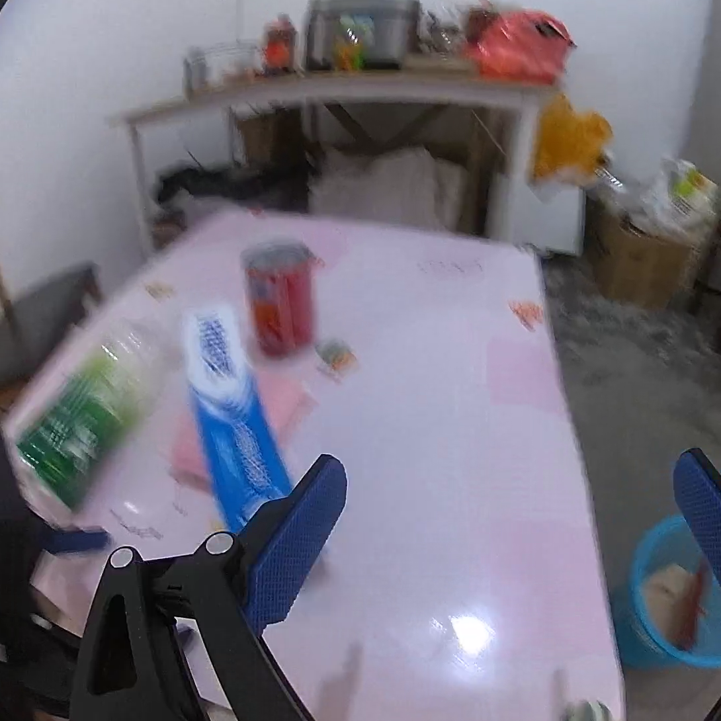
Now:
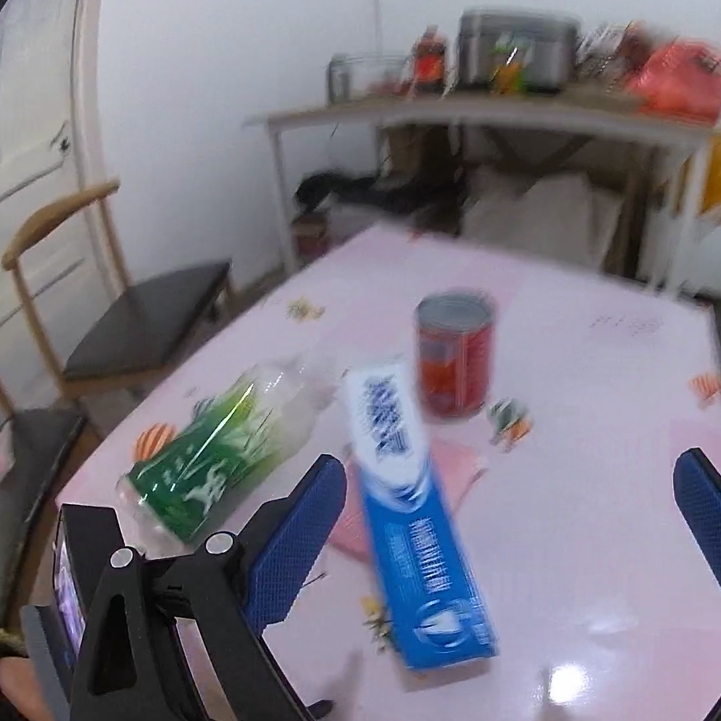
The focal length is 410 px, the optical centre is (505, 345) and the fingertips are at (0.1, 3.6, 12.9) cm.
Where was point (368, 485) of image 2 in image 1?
[202, 405]
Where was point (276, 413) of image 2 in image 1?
[137, 376]
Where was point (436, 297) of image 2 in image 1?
[262, 248]
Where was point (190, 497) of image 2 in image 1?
[67, 454]
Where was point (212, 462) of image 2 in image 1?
[83, 422]
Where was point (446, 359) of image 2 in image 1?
[267, 297]
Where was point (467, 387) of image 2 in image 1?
[293, 325]
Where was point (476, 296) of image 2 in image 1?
[299, 244]
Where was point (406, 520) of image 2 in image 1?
[231, 428]
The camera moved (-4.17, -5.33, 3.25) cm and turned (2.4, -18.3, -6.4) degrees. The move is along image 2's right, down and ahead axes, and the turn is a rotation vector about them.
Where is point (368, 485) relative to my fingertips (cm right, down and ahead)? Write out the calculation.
In image 1: (202, 405)
Lens distortion: too large to triangulate
Estimated depth ≈ 22.3 cm
Right of the camera ≈ -8.1 cm
Down from the camera ≈ 8.3 cm
Offset = (right, down, depth) - fingertips = (-8.1, 8.3, 22.3) - (0.1, 3.6, 12.9) = (-8.2, 4.7, 9.4) cm
If I closed now, would that point be between the fingertips? no
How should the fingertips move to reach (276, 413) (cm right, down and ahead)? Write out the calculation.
In image 1: (137, 376)
Lens distortion: too large to triangulate
Estimated depth ≈ 28.0 cm
Right of the camera ≈ -17.8 cm
Down from the camera ≈ 5.3 cm
Offset = (right, down, depth) - fingertips = (-17.8, 5.3, 28.0) - (0.1, 3.6, 12.9) = (-17.9, 1.7, 15.1) cm
If I closed now, would that point be between the fingertips? no
